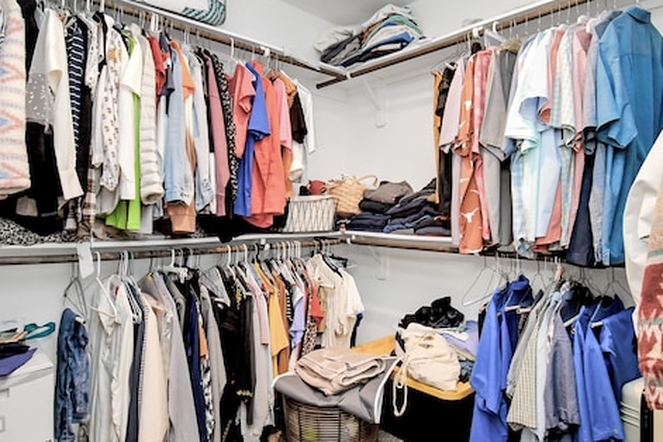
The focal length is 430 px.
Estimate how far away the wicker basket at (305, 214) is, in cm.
246.9
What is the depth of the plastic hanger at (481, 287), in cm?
234.2
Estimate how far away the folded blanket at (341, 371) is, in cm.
186.1
